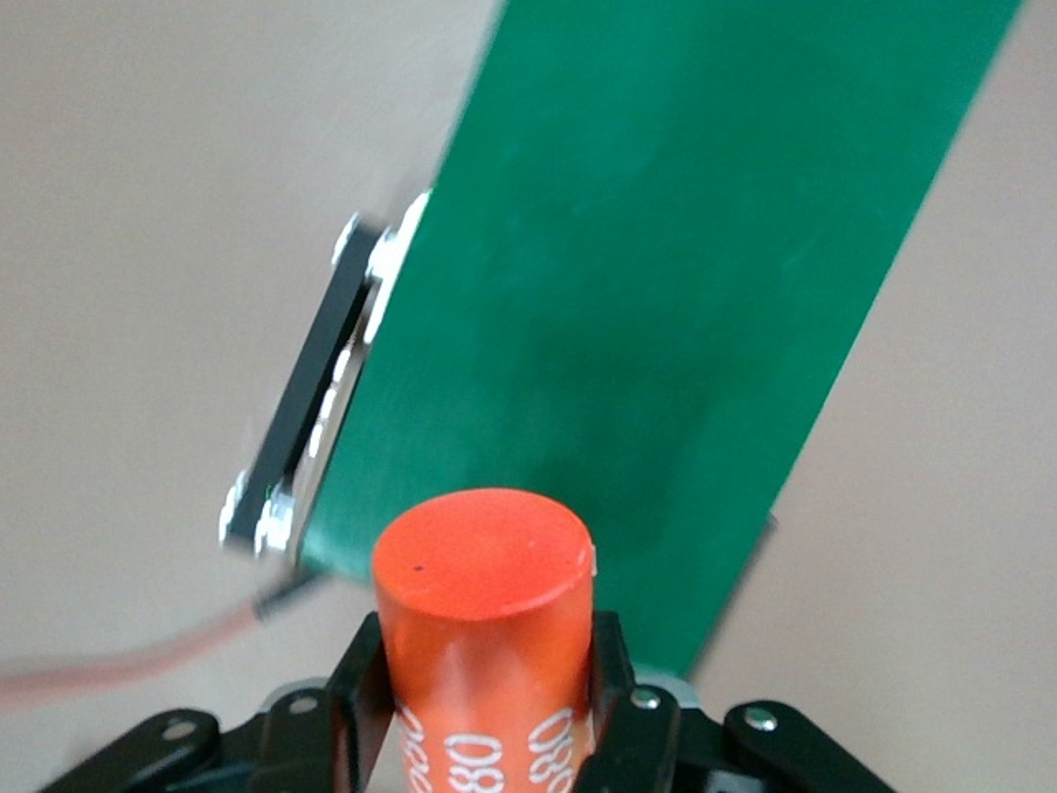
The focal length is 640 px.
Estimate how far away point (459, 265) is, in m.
0.204
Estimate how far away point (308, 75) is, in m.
0.251
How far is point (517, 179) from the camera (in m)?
0.199
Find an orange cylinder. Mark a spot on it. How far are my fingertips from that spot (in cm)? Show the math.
Where the fingertips would meet: at (493, 646), depth ~ 16.4 cm
Orange cylinder: at (483, 613), depth ~ 11.4 cm
Ahead = object depth - fingertip depth = 11.4 - 16.4 = -5.0 cm
Right of the fingertips ~ 0.1 cm
Down from the fingertips ~ -2.5 cm
Total distance = sqrt(ahead**2 + right**2 + down**2) = sqrt((-5.0)**2 + 0.1**2 + (-2.5)**2) = 5.6 cm
